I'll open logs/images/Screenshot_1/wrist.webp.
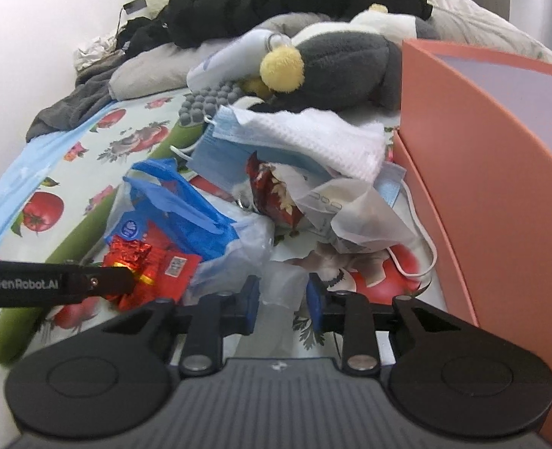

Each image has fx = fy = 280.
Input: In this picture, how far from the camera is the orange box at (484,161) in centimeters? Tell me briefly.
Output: Depth: 10.3 centimetres.
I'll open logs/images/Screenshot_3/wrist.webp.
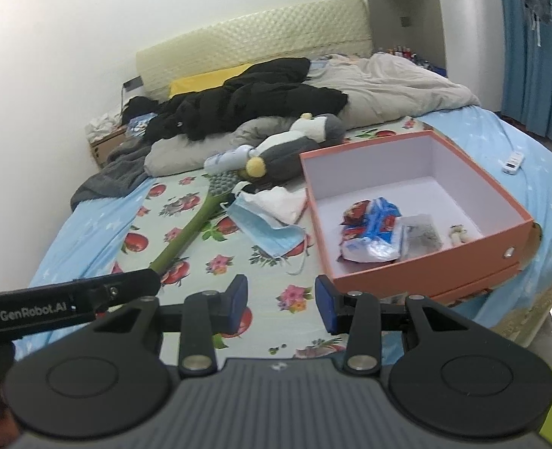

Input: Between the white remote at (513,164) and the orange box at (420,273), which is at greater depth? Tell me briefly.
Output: The more distant is the white remote.
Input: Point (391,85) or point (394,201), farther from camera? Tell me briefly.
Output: Point (391,85), I'd say.
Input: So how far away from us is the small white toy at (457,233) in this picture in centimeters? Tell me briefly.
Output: Looks like 42.9 centimetres.
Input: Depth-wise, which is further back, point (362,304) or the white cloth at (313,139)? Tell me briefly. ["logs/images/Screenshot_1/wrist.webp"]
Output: The white cloth at (313,139), it's more distant.
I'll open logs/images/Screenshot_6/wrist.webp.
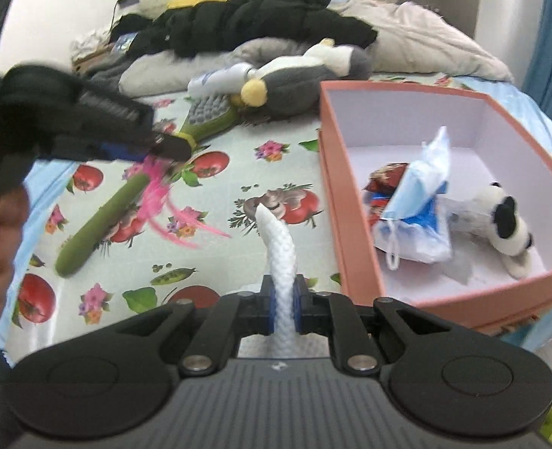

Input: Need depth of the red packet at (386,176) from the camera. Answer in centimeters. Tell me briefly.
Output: Around 33.4 centimetres.
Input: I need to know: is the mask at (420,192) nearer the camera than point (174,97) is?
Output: Yes
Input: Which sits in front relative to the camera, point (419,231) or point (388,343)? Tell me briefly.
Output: Point (388,343) is closer to the camera.
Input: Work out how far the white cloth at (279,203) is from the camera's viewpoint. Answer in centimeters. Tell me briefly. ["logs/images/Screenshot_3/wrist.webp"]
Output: Its depth is about 59.3 centimetres.
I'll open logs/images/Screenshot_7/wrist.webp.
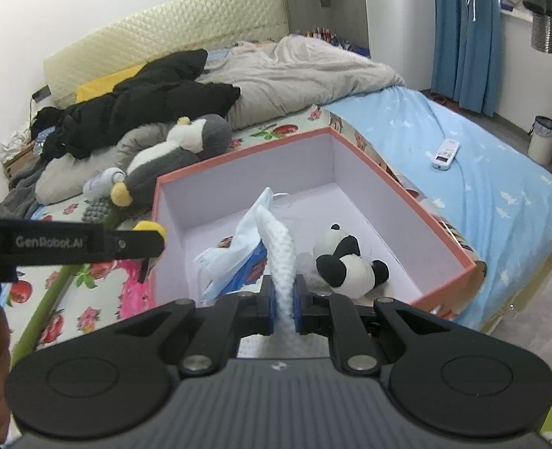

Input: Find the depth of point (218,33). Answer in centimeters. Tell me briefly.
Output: Estimated at 161.7 centimetres.
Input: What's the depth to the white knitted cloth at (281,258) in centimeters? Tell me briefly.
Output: Its depth is about 14.0 centimetres.
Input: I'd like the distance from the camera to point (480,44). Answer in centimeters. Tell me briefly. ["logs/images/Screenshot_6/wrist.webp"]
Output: 126.4 centimetres or so.
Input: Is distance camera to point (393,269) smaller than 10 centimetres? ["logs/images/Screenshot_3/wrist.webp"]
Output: No
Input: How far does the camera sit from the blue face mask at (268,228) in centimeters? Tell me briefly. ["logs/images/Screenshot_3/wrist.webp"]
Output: Estimated at 59.2 centimetres.
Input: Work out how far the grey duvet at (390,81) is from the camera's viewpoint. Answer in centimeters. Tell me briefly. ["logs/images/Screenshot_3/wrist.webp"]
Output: Looks like 104.3 centimetres.
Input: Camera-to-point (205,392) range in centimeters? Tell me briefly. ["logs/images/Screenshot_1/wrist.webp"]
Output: Maybe 4.8 centimetres.
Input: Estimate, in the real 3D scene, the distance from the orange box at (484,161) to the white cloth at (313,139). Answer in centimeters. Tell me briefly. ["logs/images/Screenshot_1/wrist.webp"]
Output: Close to 12.5 centimetres.
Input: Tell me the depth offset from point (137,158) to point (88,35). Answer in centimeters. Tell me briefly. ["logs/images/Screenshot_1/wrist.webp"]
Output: Something like 87.6 centimetres.
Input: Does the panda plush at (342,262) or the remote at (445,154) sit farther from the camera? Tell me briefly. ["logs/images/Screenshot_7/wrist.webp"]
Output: That would be the remote.
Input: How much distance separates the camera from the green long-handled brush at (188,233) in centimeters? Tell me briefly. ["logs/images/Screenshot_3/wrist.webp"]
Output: About 62.4 centimetres.
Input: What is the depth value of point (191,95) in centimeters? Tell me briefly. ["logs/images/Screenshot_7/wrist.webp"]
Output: Estimated at 65.4 centimetres.
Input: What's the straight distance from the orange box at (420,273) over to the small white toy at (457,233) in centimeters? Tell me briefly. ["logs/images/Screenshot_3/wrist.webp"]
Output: roughly 19.9 centimetres
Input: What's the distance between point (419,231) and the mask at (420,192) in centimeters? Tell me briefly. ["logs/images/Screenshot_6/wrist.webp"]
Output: It's about 4.1 centimetres.
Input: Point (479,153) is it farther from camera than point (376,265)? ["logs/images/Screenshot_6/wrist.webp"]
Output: Yes
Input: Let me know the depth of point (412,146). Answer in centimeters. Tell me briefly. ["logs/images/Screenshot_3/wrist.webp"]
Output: Looks like 56.0 centimetres.
